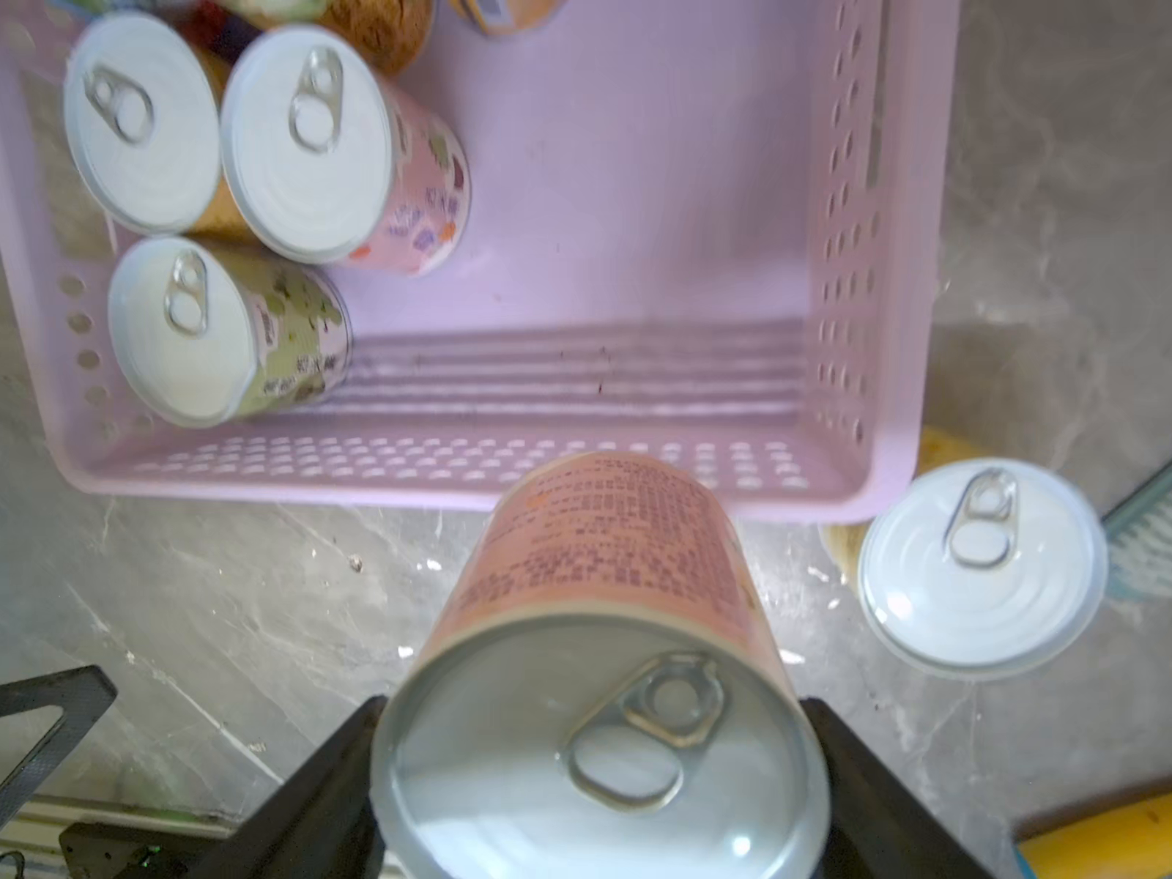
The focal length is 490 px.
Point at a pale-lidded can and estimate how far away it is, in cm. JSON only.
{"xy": [598, 740], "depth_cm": 8.2}
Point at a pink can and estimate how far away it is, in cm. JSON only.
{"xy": [344, 162], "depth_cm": 18.7}
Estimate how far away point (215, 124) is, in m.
0.194
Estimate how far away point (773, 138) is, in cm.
20.8
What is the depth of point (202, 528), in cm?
31.8
